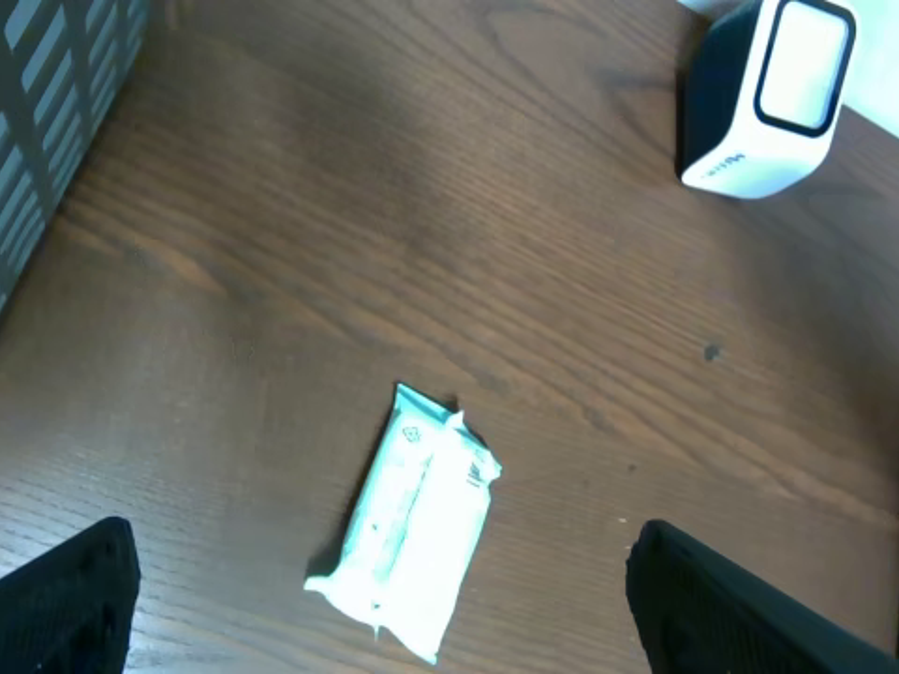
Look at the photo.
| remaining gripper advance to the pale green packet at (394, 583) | 16.3 cm. |
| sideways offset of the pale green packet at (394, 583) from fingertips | 0.9 cm right. |
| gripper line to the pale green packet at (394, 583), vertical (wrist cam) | 18.8 cm down. |
